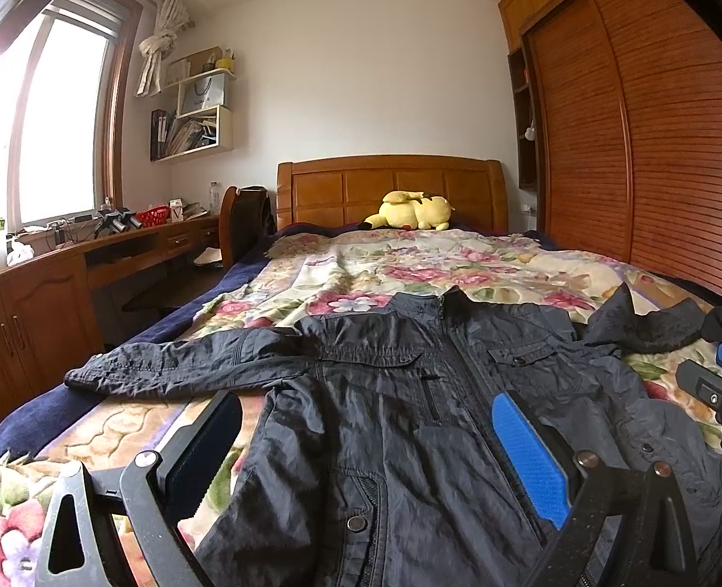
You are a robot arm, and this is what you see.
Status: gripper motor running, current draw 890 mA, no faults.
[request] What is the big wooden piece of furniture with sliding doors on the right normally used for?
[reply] It is normally used for storing clothes and other belongings.
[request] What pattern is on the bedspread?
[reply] It has a floral pattern with pink and red flowers and green leaves.
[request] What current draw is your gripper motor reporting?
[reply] 890 mA
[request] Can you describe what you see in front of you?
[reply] I'm looking at a bedroom with a dark jacket spread out on a bed, and gripper fingers are visible at the bottom of my view. A yellow plush toy rests near the wooden headboard. There is a wooden desk by the window on the left and a large wooden wardrobe on the right.
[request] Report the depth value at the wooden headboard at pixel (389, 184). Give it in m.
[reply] 1.8 metres from the camera.
